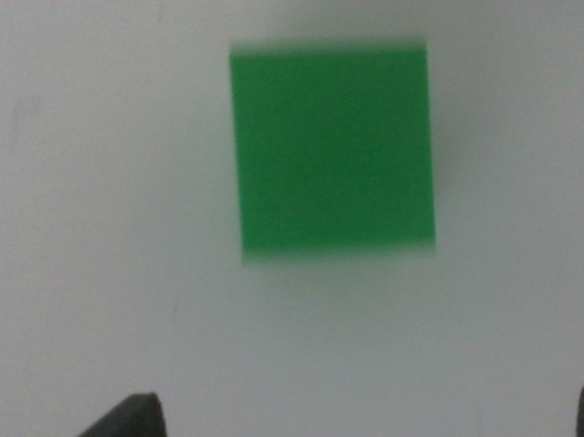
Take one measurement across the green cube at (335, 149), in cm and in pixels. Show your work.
True size ≈ 4.9 cm
Endpoints: (235, 155), (430, 145)
Size in pixels = √((430 − 235)² + (155 − 145)²) = 195 px
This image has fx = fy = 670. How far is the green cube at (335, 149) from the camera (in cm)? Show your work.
Depth = focal length × true size ÷ size in pixels = 670 × 4.9 ÷ 195 = 16.8 cm
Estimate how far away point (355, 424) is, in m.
0.226
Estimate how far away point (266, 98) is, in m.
0.163
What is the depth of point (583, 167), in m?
0.229
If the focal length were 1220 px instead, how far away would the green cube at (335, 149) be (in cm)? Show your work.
Depth = focal length × true size ÷ size in pixels = 1220 × 4.9 ÷ 195 = 30.7 cm
